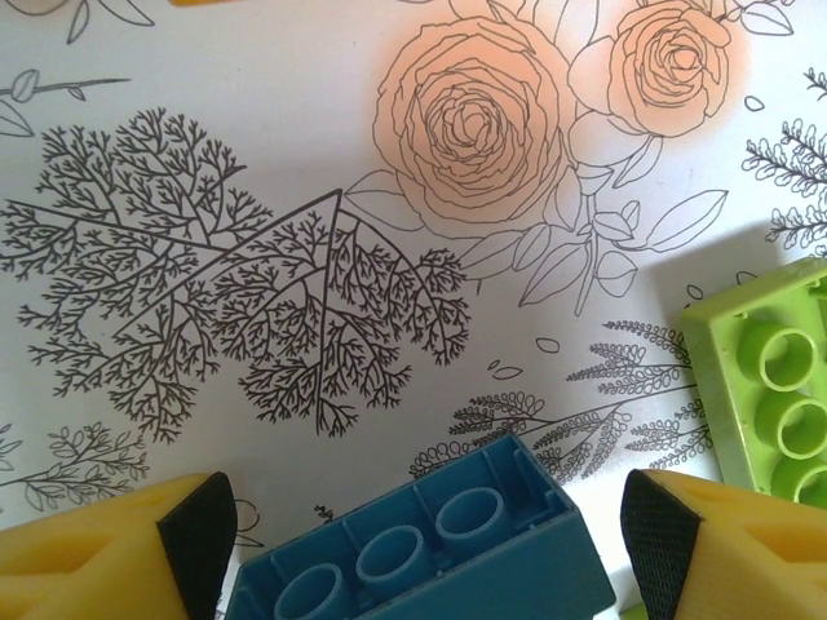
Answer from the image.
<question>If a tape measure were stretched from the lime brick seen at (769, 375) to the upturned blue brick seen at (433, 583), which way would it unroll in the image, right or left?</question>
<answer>Left.</answer>
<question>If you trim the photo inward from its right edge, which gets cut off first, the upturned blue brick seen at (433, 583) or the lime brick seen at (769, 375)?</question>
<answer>The lime brick.</answer>
